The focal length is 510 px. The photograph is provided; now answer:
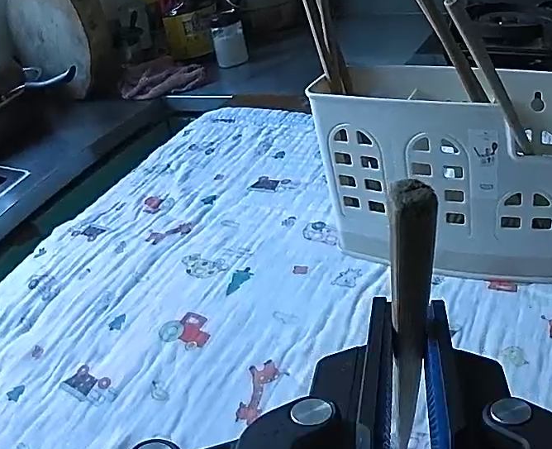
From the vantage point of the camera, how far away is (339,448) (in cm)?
7.6

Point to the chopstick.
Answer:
(411, 252)

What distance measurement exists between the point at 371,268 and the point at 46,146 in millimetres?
713

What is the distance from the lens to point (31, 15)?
0.95m

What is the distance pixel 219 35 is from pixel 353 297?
74.7 centimetres

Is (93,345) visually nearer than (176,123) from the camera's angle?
Yes

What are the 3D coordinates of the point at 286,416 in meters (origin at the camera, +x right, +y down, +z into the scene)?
(0.001, 0.032, 0.081)

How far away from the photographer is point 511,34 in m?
0.76

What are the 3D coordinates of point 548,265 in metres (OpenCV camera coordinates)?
(0.195, 0.033, 0.331)

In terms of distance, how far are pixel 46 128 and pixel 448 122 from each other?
2.885 ft

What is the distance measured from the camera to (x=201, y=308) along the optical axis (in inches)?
15.99

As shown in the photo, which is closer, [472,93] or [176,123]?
[472,93]

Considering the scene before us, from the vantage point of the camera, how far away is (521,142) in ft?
0.92

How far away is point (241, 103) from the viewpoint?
2.561 feet

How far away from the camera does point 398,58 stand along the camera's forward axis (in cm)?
85.2

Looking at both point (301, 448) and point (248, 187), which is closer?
point (301, 448)

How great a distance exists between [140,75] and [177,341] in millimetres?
723

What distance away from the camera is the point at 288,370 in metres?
0.34
